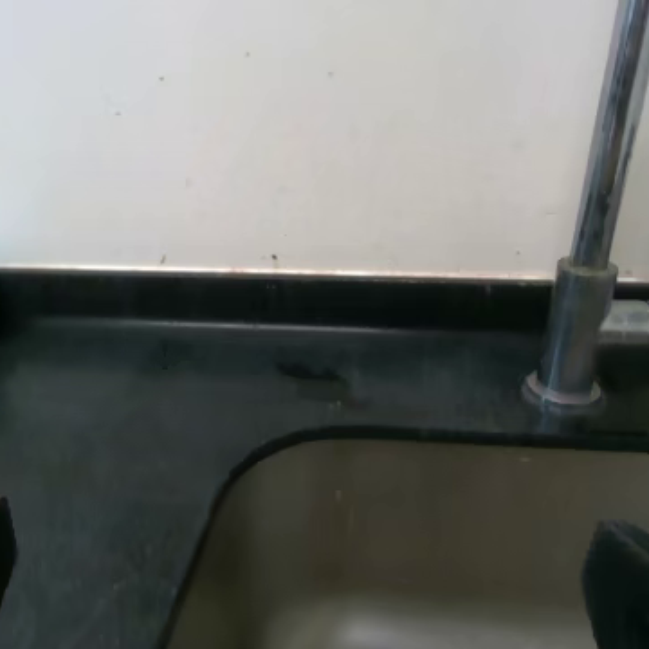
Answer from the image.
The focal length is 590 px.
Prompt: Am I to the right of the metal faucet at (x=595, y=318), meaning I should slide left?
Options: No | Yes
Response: No

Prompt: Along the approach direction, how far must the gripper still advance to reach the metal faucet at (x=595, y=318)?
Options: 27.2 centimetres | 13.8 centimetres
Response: 27.2 centimetres

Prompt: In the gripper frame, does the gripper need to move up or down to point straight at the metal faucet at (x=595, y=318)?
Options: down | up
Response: down

